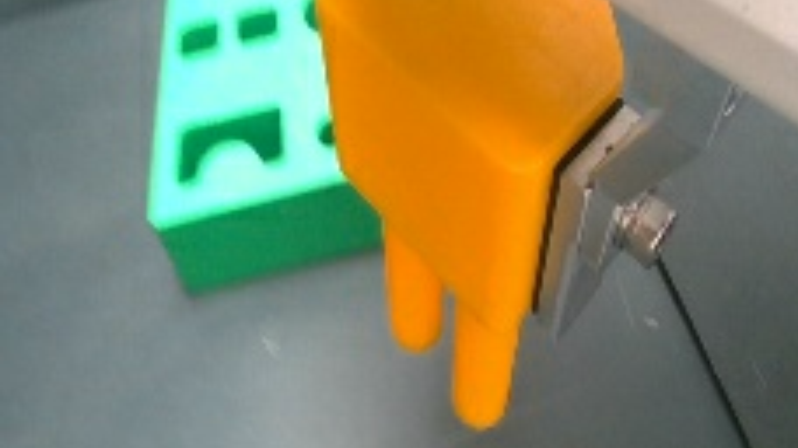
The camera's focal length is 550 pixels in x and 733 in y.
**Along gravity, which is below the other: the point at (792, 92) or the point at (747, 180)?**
the point at (747, 180)

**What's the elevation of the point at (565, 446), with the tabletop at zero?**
0 millimetres

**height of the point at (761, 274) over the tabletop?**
38 millimetres

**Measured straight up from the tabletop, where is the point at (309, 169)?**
50 millimetres

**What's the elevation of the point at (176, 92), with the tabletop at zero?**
49 millimetres

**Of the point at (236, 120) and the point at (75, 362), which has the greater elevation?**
the point at (236, 120)

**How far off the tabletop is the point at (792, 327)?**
39 millimetres

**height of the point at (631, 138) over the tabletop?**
193 millimetres

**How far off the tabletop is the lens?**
268 millimetres

